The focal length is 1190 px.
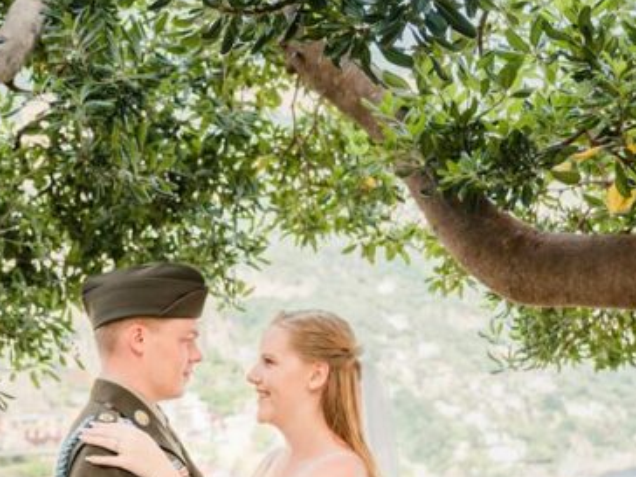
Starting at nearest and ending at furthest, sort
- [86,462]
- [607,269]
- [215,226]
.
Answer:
[86,462]
[607,269]
[215,226]

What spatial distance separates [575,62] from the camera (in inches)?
103

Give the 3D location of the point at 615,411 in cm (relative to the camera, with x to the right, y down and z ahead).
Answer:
(161, 95, 669)

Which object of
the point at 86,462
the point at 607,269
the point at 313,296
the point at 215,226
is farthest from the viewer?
the point at 313,296

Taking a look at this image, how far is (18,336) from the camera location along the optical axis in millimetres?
3931

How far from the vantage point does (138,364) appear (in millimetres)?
2520

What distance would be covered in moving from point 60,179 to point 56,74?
0.37 m

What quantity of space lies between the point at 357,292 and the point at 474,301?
1.15m

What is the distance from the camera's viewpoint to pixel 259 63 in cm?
433

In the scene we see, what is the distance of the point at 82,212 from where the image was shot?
12.7 feet

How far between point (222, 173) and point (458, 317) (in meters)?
3.40

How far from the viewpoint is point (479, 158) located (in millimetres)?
2654

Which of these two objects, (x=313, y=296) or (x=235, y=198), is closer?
(x=235, y=198)

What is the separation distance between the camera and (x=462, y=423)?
6417 millimetres

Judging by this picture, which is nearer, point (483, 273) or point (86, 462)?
point (86, 462)

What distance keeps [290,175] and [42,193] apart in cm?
95

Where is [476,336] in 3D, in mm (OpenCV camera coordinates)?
(621, 393, 4836)

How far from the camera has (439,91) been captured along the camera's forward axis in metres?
2.66

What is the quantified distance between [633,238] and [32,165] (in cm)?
193

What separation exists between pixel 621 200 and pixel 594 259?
0.19 metres

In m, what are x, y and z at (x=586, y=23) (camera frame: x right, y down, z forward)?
(0.55, -0.45, 2.58)

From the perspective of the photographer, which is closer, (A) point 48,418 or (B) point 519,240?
(B) point 519,240

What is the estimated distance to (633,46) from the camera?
2608mm
